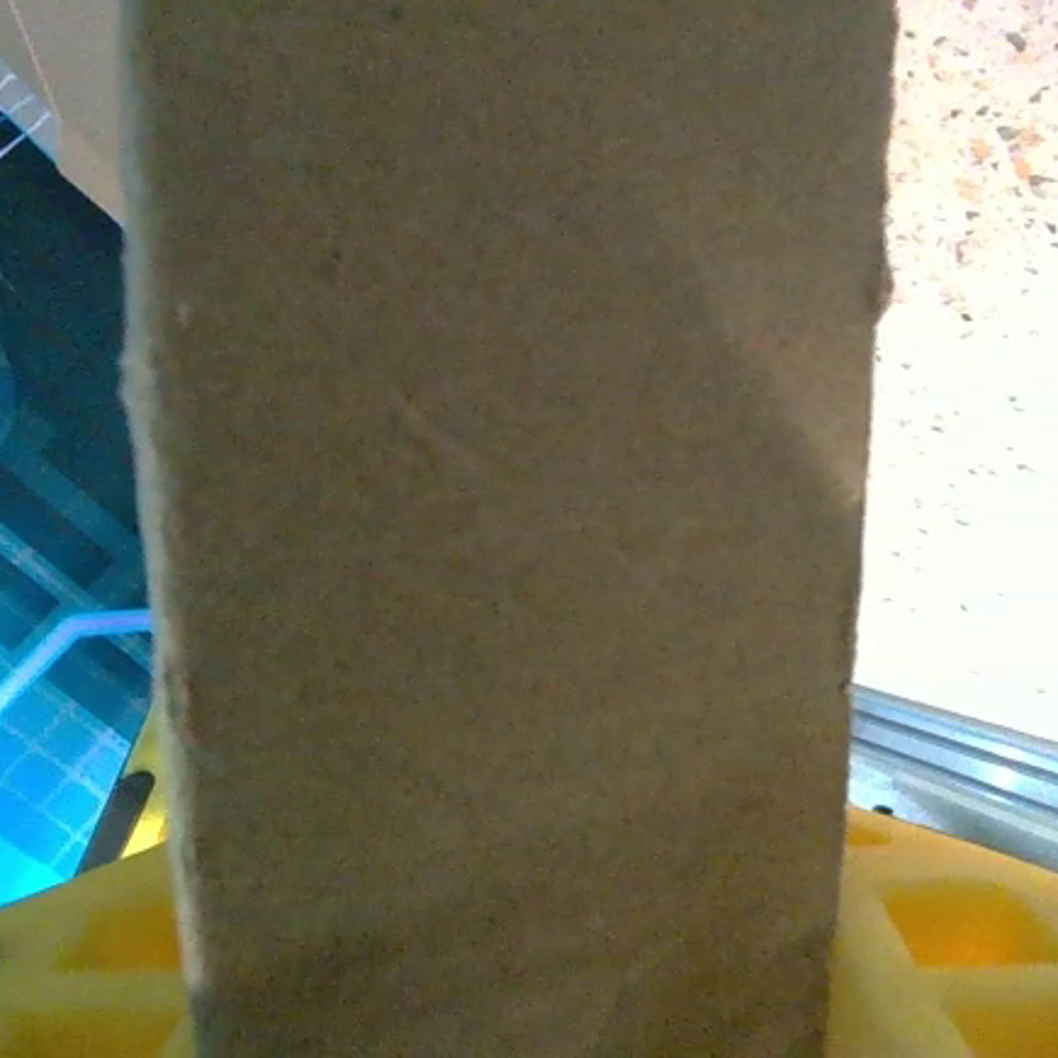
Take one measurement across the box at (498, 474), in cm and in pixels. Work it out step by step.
Physical size ≈ 4.2 cm
Edge pixels: (139, 474), (864, 474)
Size in the image = 864 - 139 = 725 px
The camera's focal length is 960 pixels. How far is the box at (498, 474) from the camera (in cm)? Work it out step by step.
Distance from the camera = focal length * physical size / size in the image = 960 * 4.2 / 725 = 5.6 cm
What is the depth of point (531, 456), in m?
0.053
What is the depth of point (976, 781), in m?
0.374
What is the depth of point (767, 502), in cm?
5.7
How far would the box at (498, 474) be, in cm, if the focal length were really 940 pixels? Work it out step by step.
Distance from the camera = focal length * physical size / size in the image = 940 * 4.2 / 725 = 5.4 cm
